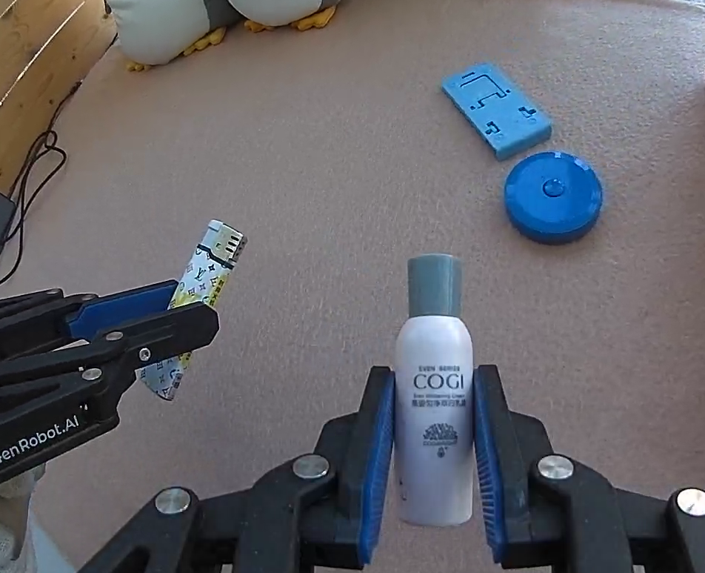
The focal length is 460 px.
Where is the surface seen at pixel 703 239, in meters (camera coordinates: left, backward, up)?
(-0.170, -0.174, 0.022)

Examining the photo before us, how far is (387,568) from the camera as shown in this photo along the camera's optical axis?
0.578 ft

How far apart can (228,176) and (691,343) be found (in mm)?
301

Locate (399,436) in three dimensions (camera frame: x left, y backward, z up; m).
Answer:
(-0.011, -0.109, -0.037)

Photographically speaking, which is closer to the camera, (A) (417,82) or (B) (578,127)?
(B) (578,127)

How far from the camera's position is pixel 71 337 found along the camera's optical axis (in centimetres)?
17.0

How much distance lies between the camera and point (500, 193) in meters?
0.227

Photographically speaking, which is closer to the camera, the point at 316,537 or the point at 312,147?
the point at 316,537

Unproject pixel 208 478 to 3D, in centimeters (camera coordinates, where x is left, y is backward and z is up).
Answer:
(8.2, -22.7, -10.4)

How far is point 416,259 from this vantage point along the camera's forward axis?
121mm

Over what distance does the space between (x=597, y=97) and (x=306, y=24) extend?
257 mm

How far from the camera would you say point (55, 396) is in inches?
4.16

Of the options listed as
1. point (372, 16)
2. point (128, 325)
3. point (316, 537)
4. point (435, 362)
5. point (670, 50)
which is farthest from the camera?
point (372, 16)

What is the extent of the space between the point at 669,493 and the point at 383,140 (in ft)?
0.808

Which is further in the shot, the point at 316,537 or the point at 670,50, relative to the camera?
the point at 670,50

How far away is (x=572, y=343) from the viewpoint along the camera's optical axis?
18.5 cm

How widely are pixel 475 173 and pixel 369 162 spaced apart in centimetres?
6.6

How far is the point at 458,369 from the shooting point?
10.9cm

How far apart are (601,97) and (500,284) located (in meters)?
0.137

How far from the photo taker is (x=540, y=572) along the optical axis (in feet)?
0.499

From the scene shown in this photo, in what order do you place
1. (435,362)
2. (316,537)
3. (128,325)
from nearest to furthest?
(316,537) → (435,362) → (128,325)

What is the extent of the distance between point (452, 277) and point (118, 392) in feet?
0.346

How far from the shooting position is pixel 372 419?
96 mm
